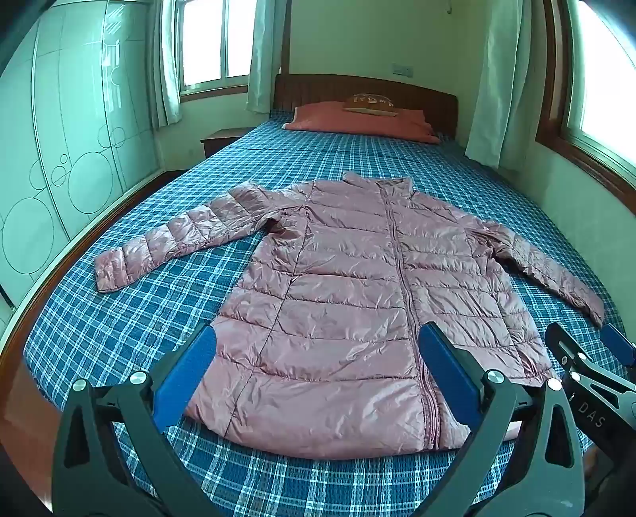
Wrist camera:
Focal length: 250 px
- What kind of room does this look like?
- A bedroom
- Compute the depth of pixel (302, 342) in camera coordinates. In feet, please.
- roughly 0.9 feet
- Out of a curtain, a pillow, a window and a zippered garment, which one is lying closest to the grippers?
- Garment
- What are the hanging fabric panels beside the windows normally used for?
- Blocking light and giving privacy
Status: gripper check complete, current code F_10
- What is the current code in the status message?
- F_10
